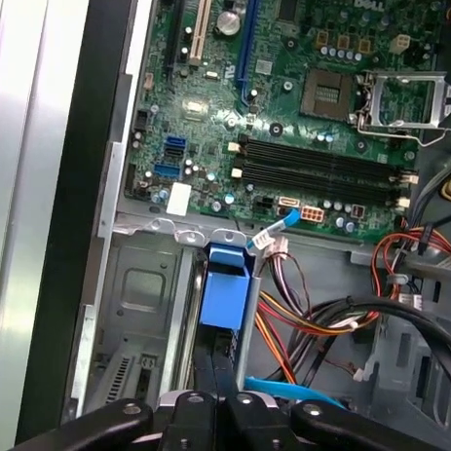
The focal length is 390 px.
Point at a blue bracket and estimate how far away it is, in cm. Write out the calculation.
Location: (227, 285)
Endpoints: (220, 328), (232, 247)
Size in pixels = √((232 - 220)² + (328 - 247)²) = 82 px
Physical size ≈ 4.1 cm
Distance from the camera = focal length × physical size / size in pixels = 390 × 4.1 / 82 = 19.5 cm
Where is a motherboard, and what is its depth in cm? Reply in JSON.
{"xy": [289, 96], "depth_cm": 32.9}
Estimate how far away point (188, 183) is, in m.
0.33
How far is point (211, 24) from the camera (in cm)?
32.6
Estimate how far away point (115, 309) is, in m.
0.34
